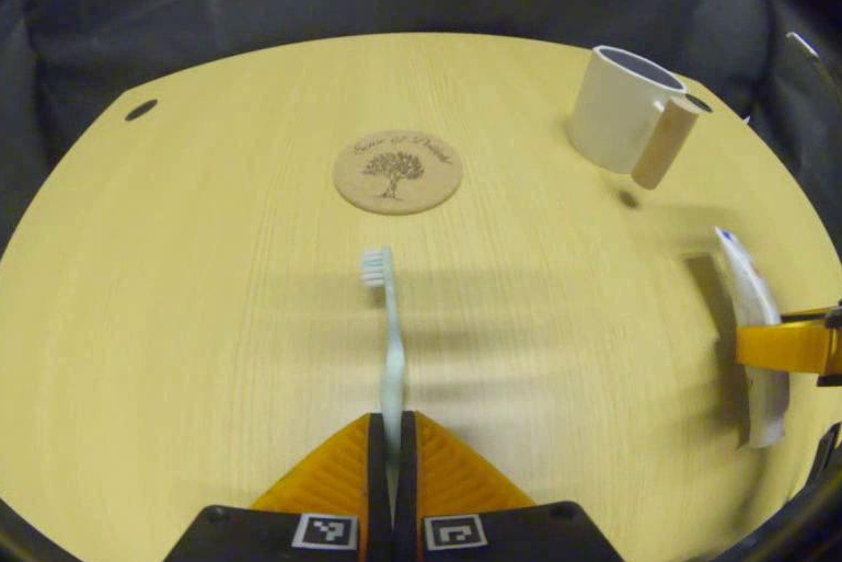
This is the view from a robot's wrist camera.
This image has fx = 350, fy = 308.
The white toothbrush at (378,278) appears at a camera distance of 18.3 centimeters.
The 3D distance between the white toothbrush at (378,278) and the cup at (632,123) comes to 24.8 centimeters.
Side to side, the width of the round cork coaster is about 9.9 centimeters.
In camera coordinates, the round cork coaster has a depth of 25.3 centimeters.
